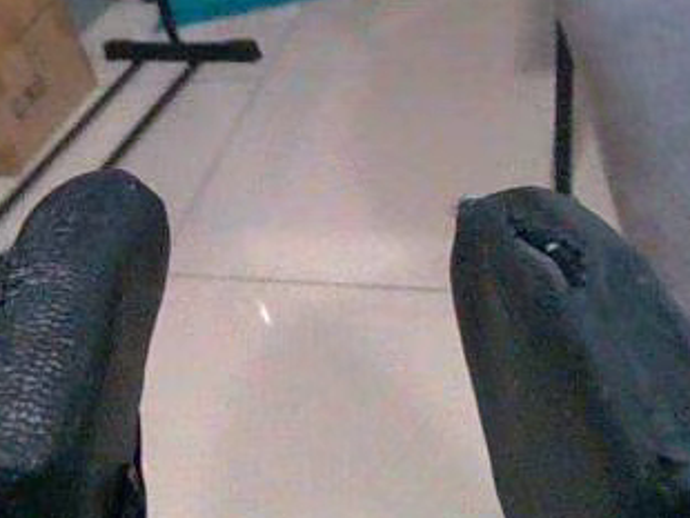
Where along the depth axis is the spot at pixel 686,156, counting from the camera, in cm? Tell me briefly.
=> Depth: 31.0 cm.
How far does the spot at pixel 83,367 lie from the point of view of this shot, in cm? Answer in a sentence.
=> The camera is 6.6 cm from the spot at pixel 83,367.
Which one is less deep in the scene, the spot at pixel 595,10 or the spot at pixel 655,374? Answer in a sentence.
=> The closer one is the spot at pixel 655,374.
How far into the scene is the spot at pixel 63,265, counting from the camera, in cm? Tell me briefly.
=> 7.2 cm, roughly.
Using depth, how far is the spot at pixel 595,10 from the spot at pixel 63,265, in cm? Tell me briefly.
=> About 28.3 cm.
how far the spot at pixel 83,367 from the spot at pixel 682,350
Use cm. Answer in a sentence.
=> It comes to 4.4 cm.
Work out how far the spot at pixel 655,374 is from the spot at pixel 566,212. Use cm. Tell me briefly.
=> Close to 1.7 cm.
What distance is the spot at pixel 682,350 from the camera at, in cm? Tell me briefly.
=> Roughly 7.1 cm from the viewpoint.
